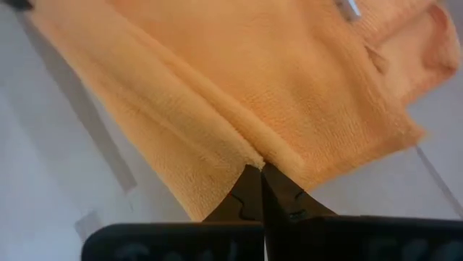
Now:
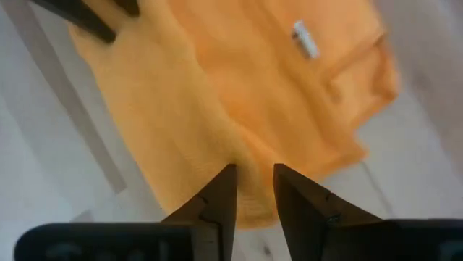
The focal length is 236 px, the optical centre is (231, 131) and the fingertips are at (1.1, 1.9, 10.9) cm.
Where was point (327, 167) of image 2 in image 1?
[372, 153]
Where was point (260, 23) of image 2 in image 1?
out of view
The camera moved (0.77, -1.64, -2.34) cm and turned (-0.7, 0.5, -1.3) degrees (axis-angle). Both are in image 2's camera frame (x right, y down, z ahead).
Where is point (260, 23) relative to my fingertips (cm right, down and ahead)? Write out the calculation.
Match in image 1: out of view, so can't triangulate
Depth by eye ≈ 13.7 cm
Right of the camera = (x - centre x) · depth / focal length = (260 - 231) · 13.7 / 236 = 1.7 cm
Down from the camera = (y - centre y) · depth / focal length = (23 - 131) · 13.7 / 236 = -6.3 cm
From the fingertips = (right, down, depth) - fingertips = (1.7, -6.3, 13.7) - (1.1, 1.9, 10.9) = (0.6, -8.2, 2.8) cm
Between the fingers? no
